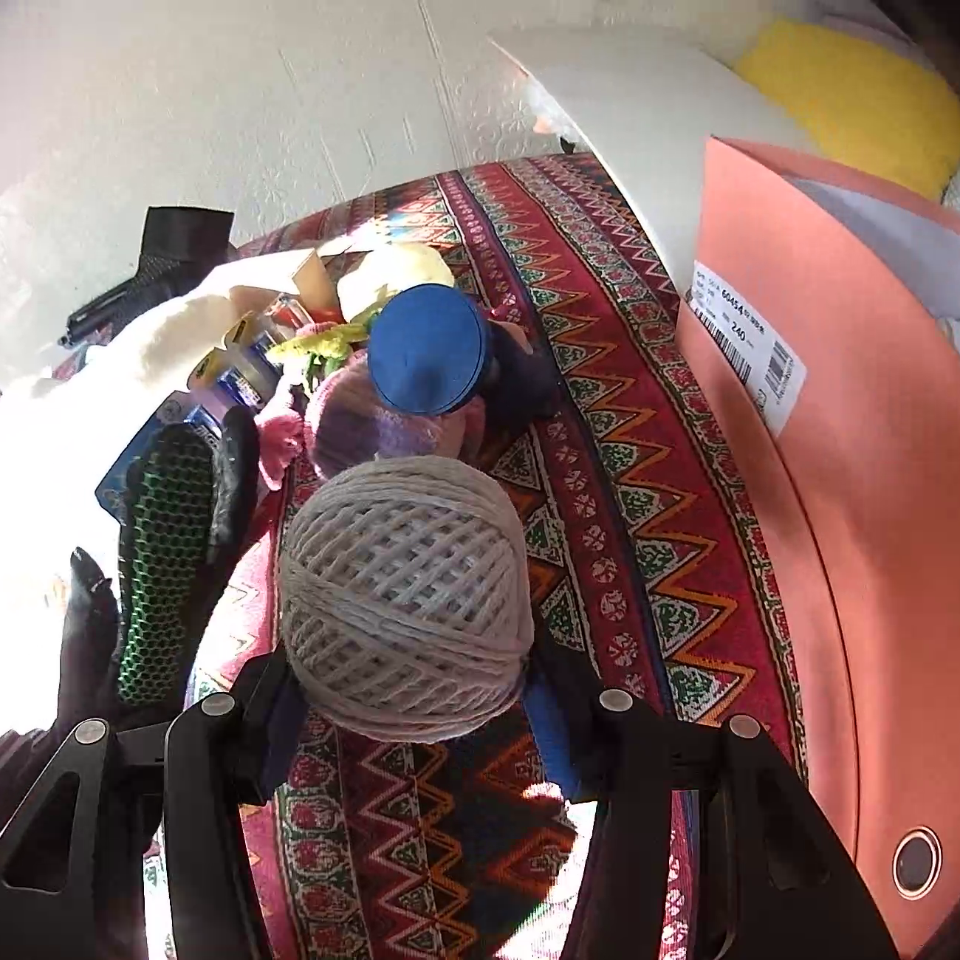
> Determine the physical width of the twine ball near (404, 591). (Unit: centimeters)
5.6 cm
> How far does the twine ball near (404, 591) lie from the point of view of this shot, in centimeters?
8.9 cm
